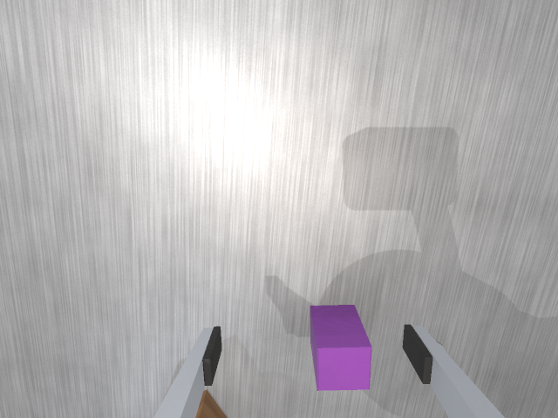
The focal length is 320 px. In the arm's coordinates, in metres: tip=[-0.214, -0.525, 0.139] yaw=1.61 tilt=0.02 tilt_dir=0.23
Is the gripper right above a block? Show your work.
Block: at (339, 348)
Where the gripper would land: (299, 254)
Error right in the picture: about 0.018 m
Error up in the picture: about -0.035 m
Picture right, in the arm's axes = (cos(yaw), sin(yaw)) = (cos(1.61), sin(1.61)) = (-0.039, 0.999)
Picture up, in the arm's axes = (-sin(yaw), cos(yaw)) = (-0.999, -0.039)
Move = error right * picture right + error up * picture up = 0.018 * (-0.039, 0.999) + (-0.035) * (-0.999, -0.039) = (0.034, 0.019) m
Target = tip + move = (-0.214, -0.525) + (0.034, 0.019) = (-0.180, -0.506) m
Length of the move = sqrt(0.034^2 + 0.019^2) = 0.039 m
Lined up (within 0.02 m)? 0.039 >= 0.02, so no
